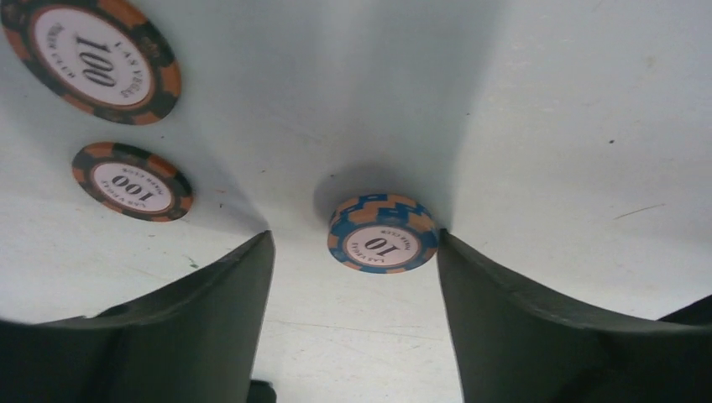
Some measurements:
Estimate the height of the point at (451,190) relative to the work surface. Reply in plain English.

It's 0.000 m up.

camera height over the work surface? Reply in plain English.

The camera is at 0.085 m.

